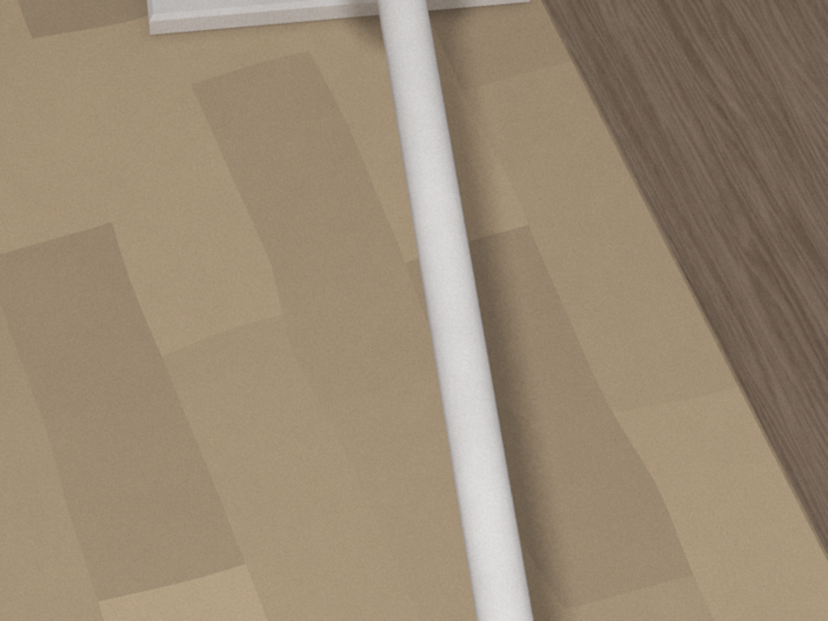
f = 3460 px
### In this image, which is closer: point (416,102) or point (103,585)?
point (416,102)

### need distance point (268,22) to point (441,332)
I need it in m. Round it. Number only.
0.4

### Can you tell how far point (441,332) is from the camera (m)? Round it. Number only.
1.0

